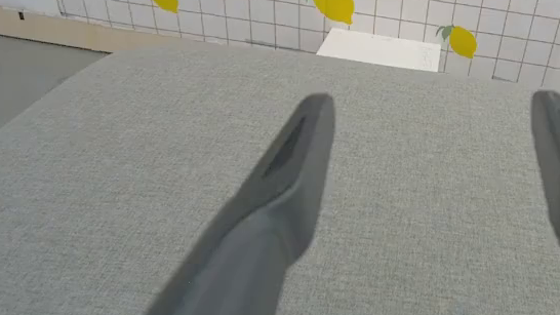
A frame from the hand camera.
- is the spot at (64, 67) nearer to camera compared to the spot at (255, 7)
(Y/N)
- N
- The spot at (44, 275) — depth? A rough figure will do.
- ~11 in
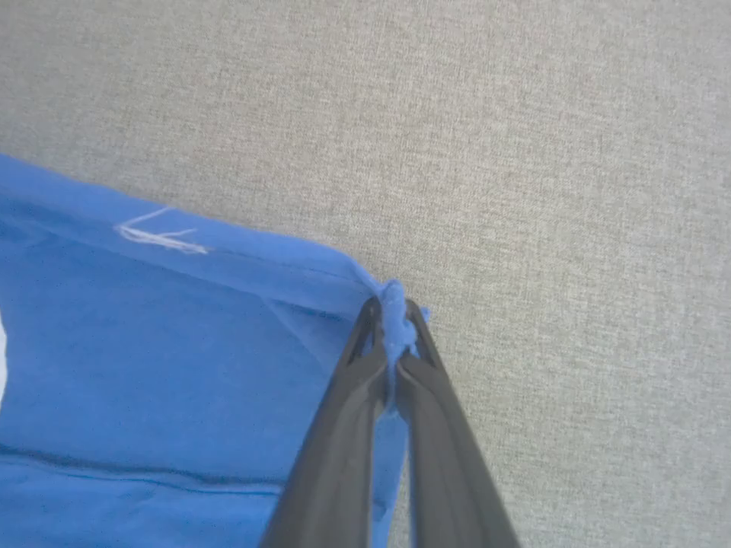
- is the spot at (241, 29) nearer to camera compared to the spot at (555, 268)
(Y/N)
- N
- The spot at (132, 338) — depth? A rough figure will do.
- ~6 in
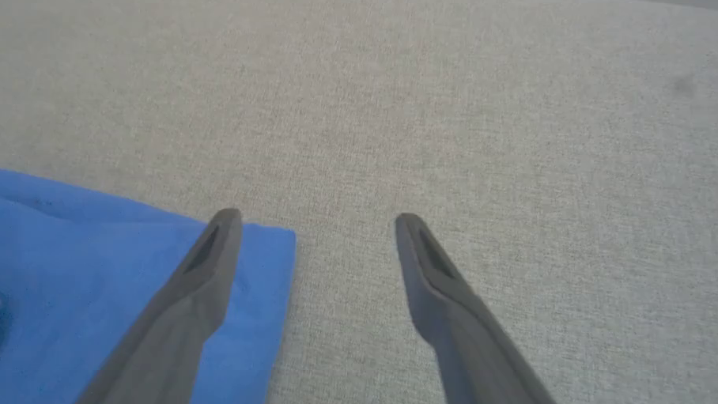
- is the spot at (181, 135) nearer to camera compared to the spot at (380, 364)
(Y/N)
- N
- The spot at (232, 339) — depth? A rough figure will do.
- ~7 in
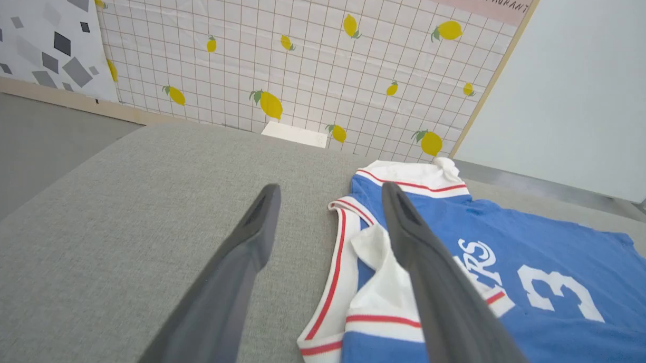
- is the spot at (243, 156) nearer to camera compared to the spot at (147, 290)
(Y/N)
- N
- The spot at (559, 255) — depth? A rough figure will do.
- ~12 in
